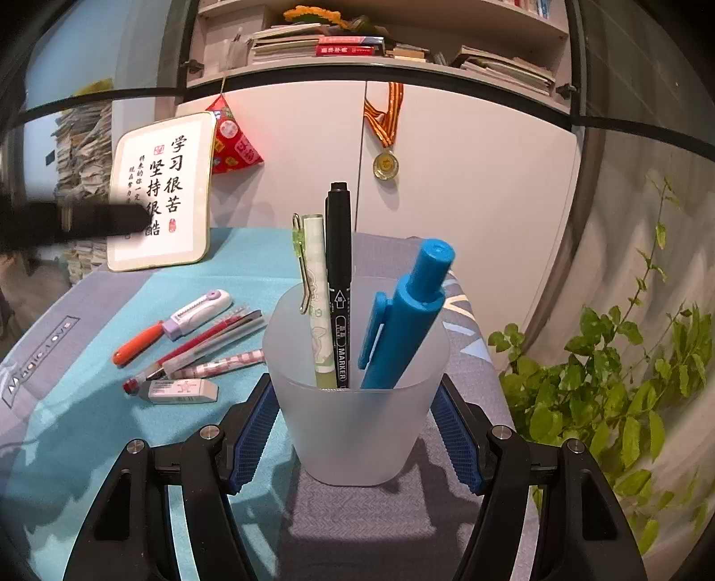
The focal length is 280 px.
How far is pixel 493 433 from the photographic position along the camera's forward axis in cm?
7.1

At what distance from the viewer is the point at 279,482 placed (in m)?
0.13

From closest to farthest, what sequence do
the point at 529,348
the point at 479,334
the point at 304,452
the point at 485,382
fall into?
the point at 304,452, the point at 485,382, the point at 479,334, the point at 529,348

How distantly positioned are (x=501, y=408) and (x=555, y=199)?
595 millimetres

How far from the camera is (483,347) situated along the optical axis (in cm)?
23.6

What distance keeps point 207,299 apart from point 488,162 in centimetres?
59.0

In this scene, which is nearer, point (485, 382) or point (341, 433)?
point (341, 433)

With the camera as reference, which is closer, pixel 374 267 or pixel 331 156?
pixel 374 267

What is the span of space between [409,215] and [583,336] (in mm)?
440

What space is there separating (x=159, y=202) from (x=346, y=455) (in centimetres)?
40.7

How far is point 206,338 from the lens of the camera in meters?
0.21

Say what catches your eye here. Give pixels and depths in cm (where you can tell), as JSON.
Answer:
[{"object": "green plant", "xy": [603, 380]}, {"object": "purple correction tape", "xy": [197, 315], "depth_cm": 22.8}, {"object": "blue pen", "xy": [402, 322]}, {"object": "framed calligraphy board", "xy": [163, 197], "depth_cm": 30.7}, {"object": "checked pen", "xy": [219, 364], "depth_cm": 18.8}, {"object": "medal", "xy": [385, 166], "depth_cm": 52.5}]

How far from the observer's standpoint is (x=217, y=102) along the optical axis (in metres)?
0.44

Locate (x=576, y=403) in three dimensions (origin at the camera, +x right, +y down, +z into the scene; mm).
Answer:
(324, 143, 287)

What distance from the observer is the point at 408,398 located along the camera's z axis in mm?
83

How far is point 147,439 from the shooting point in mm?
130

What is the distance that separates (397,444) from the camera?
10.1cm

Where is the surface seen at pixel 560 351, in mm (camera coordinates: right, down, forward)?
(607, 137, 644)
